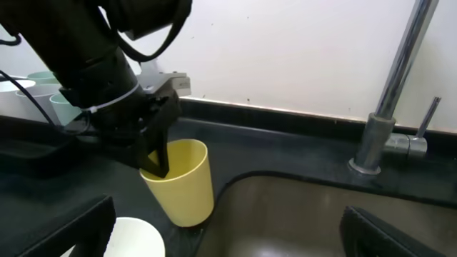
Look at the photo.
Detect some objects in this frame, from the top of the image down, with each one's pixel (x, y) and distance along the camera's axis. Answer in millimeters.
metal faucet: [380, 124], 342 mm
black tray: [28, 148], 424 mm
brown sink: [256, 216], 318 mm

